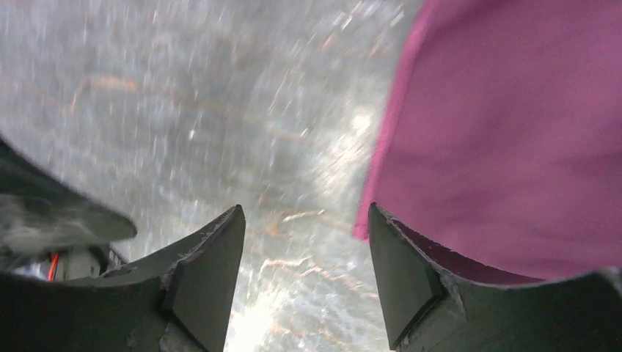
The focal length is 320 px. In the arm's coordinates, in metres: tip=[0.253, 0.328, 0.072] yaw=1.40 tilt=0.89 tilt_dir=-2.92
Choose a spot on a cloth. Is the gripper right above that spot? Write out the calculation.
Cloth: pixel (495, 174)
Where the gripper would land: (350, 194)
Gap right in the image ≈ 0.082 m
Gap up in the image ≈ 0.016 m
Image right, in the arm's axes = (cos(yaw), sin(yaw)) = (cos(1.40), sin(1.40)) = (0.170, 0.985)
Image up, in the arm's axes = (-sin(yaw), cos(yaw)) = (-0.985, 0.170)
Move = gap right × image right + gap up × image up = 0.082 × (0.170, 0.985) + 0.016 × (-0.985, 0.170) = (-0.002, 0.083) m
Target = tip + move = (0.253, 0.328) + (-0.002, 0.083) = (0.251, 0.411) m
Distance to move = √((-0.002)² + 0.083²) = 0.083 m
Lined up (within 0.02 m)? 0.083 ≥ 0.02, so no
